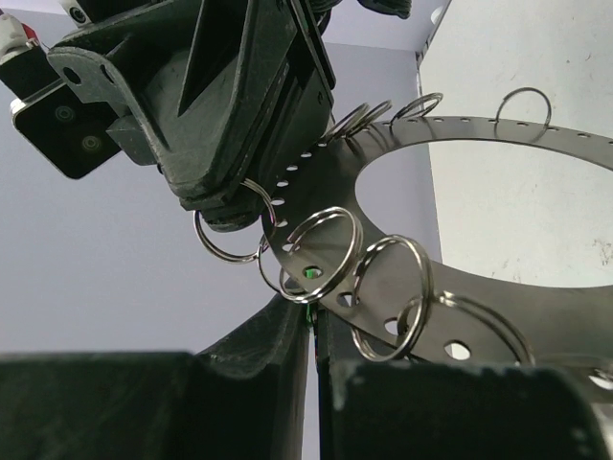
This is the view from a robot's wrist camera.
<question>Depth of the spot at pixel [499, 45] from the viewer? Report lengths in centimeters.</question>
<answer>54.7 cm</answer>
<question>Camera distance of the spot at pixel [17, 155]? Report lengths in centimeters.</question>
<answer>71.6 cm</answer>
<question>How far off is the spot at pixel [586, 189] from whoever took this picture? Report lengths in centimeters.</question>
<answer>38.1 cm</answer>
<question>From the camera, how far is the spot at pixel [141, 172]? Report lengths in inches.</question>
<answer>29.0 in</answer>
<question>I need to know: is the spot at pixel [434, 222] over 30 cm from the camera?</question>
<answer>Yes</answer>
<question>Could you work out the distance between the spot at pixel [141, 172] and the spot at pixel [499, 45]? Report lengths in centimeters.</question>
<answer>59.9 cm</answer>
